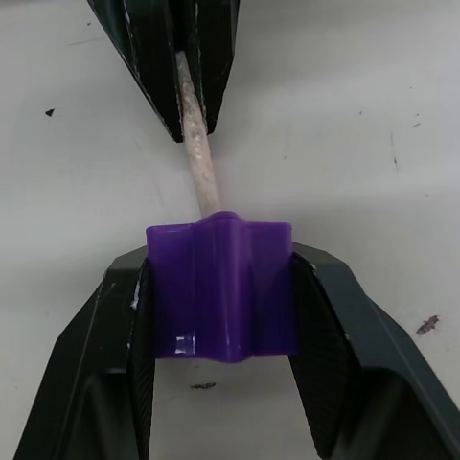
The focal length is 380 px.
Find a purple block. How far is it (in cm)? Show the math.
Location: (220, 288)
Edge pixels: (218, 212), (226, 362)
Apparent size = sqrt((226 - 218)**2 + (362 - 212)**2) = 150 px
Real size ~ 3.0 cm
Depth = focal length * real size / apparent size = 380 * 3.0 / 150 = 7.6 cm
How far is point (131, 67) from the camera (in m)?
0.083
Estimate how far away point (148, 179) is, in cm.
10.4
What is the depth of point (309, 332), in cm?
7.3
